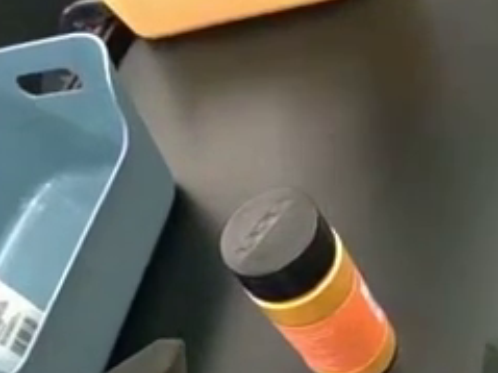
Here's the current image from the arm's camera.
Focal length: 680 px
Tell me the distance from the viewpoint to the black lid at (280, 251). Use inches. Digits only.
10.6

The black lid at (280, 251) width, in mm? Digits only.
41

